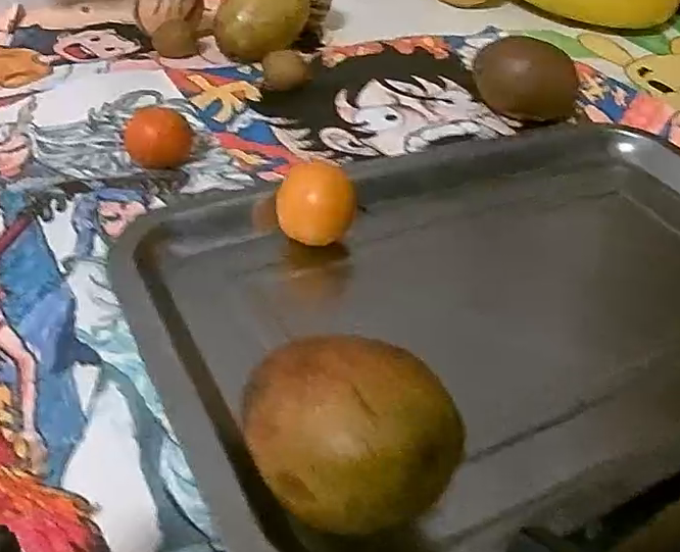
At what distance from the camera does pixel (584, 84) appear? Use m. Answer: 0.476 m.
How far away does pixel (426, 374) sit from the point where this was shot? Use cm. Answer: It's 19.3 cm away.
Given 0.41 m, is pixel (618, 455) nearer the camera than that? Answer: Yes
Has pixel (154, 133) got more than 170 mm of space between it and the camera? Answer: Yes
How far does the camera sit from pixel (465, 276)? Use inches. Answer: I'd estimate 12.3 in.
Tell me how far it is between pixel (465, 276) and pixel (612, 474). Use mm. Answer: Roughly 119 mm.
